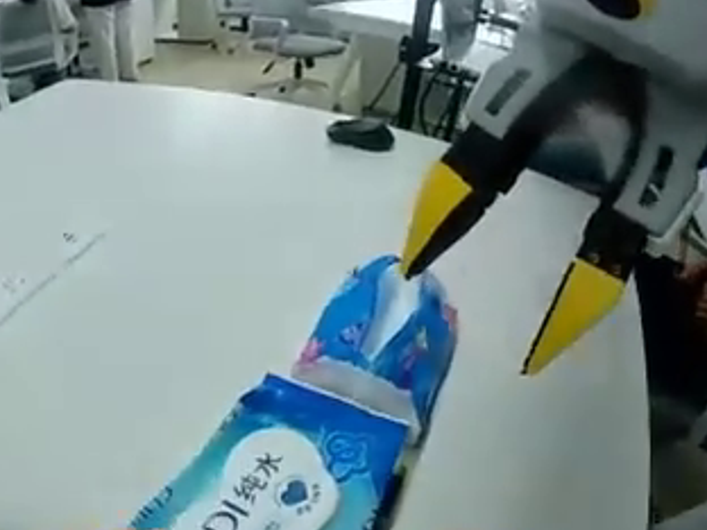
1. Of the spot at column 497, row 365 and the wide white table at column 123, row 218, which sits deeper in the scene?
The wide white table at column 123, row 218.
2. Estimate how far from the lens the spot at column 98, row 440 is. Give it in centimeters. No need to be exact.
28 cm.
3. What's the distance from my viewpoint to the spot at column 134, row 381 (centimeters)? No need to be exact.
32 cm.
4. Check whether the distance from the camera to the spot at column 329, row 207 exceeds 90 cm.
No.
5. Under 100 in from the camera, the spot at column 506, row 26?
Yes.
